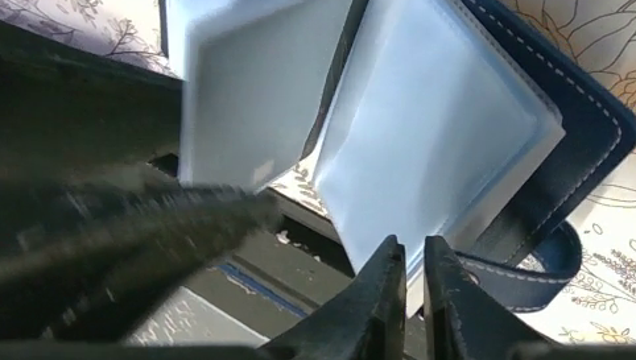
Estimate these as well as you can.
Depth of point <487, 11> from the viewer? approx. 13.9 centimeters
Is the gap between the camera and point <314, 292> smaller than 24 centimeters? no
distance camera point <512, 69> approx. 12.5 centimeters
So how far away from us is point <226, 56> in this picture? approx. 13.7 centimeters
what is distance between point <314, 292> and point <512, 69> approx. 20.7 centimeters
